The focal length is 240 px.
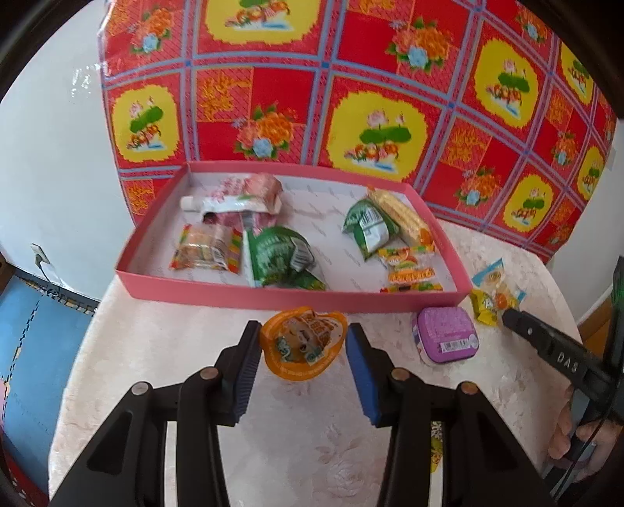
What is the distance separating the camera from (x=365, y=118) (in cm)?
21.8

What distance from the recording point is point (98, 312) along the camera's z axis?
13.5 cm

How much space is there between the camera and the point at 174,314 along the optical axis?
15.1cm

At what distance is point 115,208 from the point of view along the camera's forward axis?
319mm

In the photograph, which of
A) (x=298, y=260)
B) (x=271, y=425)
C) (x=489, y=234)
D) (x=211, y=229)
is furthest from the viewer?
(x=489, y=234)

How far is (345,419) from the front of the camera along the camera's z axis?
0.120 m

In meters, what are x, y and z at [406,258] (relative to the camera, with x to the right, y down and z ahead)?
(0.088, -0.006, 0.187)

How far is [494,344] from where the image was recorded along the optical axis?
0.165 metres

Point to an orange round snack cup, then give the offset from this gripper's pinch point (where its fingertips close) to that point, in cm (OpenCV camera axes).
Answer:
(303, 347), offset (0.1, 0.5, -2.0)

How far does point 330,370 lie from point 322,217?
0.156 m

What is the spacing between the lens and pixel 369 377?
76mm

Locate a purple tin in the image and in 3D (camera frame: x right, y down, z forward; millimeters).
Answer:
(445, 339), at (105, 54, 147)

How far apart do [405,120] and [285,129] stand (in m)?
0.137

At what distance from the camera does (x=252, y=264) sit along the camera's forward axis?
5.77 inches

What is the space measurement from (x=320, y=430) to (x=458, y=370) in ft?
0.390

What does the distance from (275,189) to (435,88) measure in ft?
0.700

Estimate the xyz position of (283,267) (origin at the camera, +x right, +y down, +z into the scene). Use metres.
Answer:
(-0.012, 0.001, 0.150)

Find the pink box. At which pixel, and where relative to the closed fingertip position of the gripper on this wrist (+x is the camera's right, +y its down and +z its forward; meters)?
(273, 298), offset (-0.018, -0.014, 0.020)

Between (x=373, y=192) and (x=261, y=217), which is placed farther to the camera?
(x=373, y=192)

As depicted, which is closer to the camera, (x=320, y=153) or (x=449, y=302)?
(x=449, y=302)
